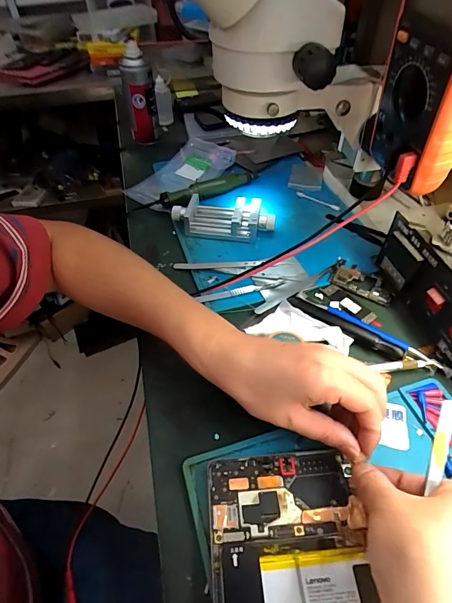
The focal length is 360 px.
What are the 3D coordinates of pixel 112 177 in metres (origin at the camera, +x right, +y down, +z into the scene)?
(-0.314, -0.342, 1.003)

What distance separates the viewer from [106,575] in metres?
0.424

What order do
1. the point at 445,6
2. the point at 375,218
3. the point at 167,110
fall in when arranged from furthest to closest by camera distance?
the point at 167,110
the point at 375,218
the point at 445,6

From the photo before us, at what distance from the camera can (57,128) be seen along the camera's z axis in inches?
45.91

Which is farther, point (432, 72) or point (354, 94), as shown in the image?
point (354, 94)

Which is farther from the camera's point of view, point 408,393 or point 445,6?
point 408,393

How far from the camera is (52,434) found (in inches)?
42.95

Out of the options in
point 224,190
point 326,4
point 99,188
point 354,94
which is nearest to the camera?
point 326,4

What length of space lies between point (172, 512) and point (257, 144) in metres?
0.611

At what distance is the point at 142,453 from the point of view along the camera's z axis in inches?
40.09

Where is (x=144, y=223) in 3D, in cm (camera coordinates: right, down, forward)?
(-11.7, -11.1, 52.1)

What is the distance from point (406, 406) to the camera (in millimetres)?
331

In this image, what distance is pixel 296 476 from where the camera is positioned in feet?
0.945

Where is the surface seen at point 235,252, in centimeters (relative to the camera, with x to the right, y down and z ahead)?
(1.2, -6.4, 47.6)

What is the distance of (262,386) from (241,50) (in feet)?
0.987

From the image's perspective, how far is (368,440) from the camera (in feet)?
0.881

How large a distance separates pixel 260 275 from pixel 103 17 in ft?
3.068

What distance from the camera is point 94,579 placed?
1.385ft

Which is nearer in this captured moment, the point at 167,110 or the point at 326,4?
the point at 326,4

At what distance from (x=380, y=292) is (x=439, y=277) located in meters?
0.080

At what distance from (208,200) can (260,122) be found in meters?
0.177

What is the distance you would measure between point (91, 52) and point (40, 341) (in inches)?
35.45

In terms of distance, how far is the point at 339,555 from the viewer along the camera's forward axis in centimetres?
25.2
